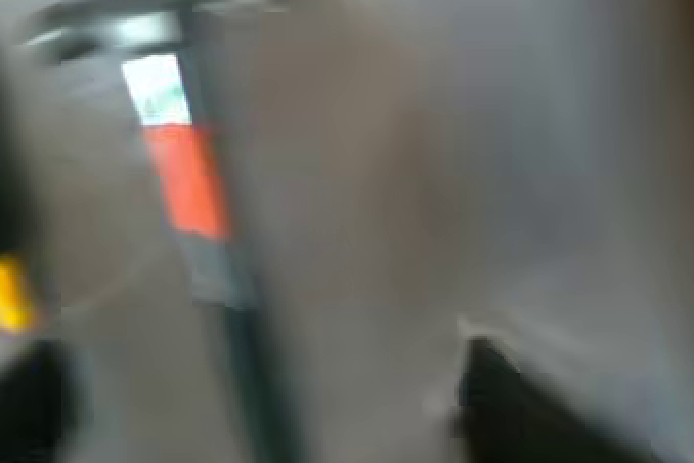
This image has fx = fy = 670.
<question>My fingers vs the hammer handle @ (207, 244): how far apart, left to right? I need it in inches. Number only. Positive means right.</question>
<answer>-0.6</answer>
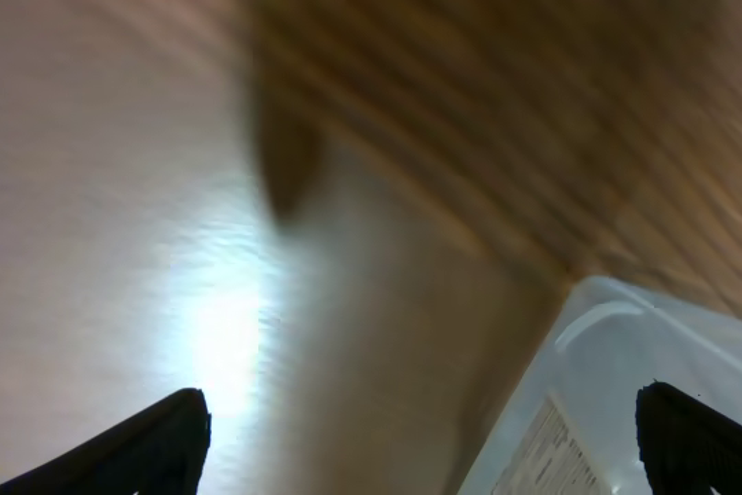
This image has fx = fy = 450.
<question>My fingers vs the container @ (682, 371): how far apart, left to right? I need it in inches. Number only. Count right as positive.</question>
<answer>4.4</answer>
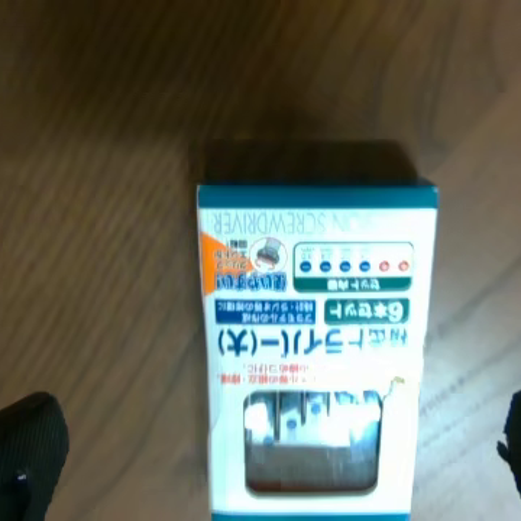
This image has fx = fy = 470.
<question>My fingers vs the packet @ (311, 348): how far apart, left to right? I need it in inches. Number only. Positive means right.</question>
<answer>0.4</answer>
